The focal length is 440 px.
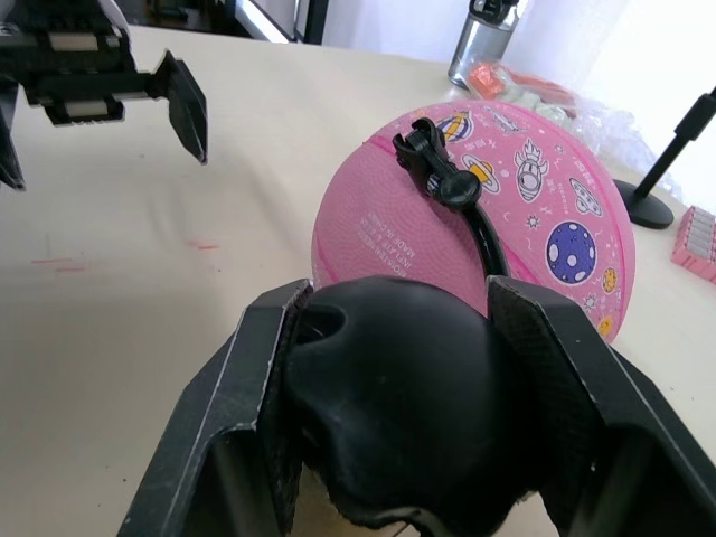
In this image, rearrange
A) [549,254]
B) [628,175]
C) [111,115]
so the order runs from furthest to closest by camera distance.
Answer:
[628,175], [111,115], [549,254]

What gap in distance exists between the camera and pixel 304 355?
0.069 meters

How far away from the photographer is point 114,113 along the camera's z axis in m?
0.257

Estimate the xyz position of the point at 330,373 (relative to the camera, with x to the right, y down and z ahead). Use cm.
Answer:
(-0.4, 1.7, 6.7)

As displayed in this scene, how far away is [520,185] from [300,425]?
0.142m

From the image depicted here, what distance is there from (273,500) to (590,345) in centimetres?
5.2

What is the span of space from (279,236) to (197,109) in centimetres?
14.4

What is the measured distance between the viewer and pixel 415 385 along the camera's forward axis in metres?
0.066

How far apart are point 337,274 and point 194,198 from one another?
216mm

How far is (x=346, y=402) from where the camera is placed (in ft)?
0.211

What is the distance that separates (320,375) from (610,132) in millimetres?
650

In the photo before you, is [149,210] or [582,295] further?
[149,210]

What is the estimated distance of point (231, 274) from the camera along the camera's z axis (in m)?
0.307

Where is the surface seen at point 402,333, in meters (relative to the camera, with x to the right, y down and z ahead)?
(0.007, 0.012, 0.073)

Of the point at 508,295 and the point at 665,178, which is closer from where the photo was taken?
the point at 508,295

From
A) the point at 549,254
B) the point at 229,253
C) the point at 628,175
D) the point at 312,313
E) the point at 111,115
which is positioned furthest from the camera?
the point at 628,175

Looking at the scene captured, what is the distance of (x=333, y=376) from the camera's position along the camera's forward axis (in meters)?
0.067

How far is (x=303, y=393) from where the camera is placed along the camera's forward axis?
6.5cm

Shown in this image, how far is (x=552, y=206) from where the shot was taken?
0.570 feet

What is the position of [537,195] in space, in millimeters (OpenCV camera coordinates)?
(71, -27, 174)

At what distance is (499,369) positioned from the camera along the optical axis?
72mm

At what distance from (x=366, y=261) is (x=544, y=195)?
76 mm

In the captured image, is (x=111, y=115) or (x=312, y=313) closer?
(x=312, y=313)
